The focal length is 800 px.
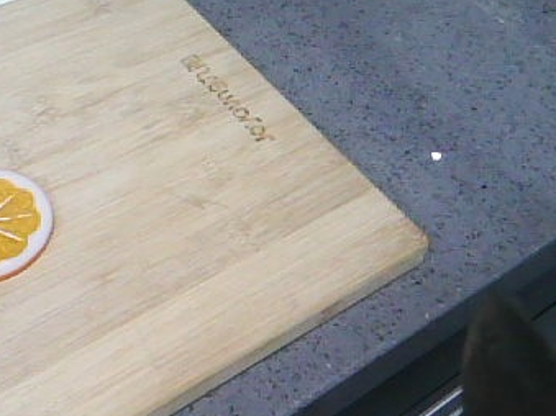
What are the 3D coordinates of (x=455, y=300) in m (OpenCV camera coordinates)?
(0.074, 0.039, 0.346)

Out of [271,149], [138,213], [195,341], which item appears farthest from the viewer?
[271,149]

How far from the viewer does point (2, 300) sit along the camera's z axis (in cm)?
31.0

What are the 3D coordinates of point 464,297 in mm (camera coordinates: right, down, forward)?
(78, 38, 347)

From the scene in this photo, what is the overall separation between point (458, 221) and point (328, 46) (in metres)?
0.13

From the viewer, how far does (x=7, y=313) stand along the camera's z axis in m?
0.31

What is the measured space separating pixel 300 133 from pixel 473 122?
0.09m

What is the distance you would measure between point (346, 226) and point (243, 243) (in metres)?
0.05

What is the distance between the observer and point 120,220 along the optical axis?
0.34 m

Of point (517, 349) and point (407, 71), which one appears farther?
point (407, 71)

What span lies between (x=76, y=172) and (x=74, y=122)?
3.2cm

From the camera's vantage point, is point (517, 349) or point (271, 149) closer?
point (517, 349)

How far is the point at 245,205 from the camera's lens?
0.35 metres

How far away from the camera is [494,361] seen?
10.0cm

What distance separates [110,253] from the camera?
33.0cm

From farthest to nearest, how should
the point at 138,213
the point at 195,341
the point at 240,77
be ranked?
the point at 240,77, the point at 138,213, the point at 195,341

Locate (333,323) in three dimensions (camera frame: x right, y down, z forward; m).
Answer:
(0.023, 0.048, 0.333)

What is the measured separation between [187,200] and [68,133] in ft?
0.23

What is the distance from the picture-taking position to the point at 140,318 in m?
0.31

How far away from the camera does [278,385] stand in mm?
313

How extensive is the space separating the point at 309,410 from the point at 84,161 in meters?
0.15

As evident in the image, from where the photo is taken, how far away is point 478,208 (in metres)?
0.38

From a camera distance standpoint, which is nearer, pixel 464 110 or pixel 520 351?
pixel 520 351
